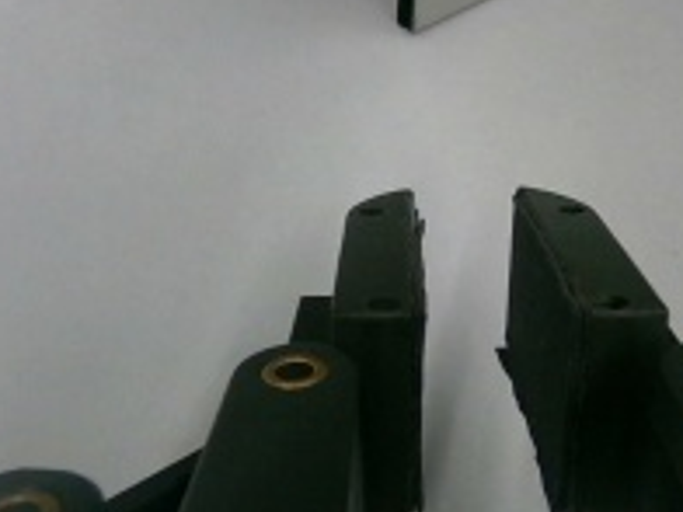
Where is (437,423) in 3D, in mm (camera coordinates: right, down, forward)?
(16, 28, 125)

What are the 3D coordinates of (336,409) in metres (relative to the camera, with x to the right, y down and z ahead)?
(0.000, 0.014, 0.068)

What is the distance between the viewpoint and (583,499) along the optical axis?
8.5cm

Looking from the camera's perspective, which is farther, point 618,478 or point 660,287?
point 660,287

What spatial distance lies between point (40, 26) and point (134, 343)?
0.227ft

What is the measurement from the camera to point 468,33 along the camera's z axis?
6.39 inches

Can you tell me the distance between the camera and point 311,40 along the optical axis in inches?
6.25

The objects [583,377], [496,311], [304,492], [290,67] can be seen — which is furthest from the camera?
[290,67]

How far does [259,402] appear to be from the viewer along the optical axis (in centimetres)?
7.0

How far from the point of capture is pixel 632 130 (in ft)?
0.51

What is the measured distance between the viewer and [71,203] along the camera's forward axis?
13.9cm

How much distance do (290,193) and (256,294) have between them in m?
0.02

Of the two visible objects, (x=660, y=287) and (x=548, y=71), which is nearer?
(x=660, y=287)

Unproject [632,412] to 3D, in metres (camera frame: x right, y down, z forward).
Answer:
(0.033, 0.018, 0.081)

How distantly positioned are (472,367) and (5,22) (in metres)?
0.11

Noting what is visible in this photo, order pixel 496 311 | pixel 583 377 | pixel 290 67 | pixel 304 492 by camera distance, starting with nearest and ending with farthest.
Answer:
pixel 304 492 < pixel 583 377 < pixel 496 311 < pixel 290 67

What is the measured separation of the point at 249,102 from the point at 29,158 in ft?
0.13

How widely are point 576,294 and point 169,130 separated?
0.09 meters

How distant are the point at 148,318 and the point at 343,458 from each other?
7.6cm

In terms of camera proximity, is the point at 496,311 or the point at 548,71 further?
the point at 548,71

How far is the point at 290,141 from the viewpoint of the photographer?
14.8 cm

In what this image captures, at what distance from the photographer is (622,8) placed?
169 mm

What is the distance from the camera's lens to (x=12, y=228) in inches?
5.36
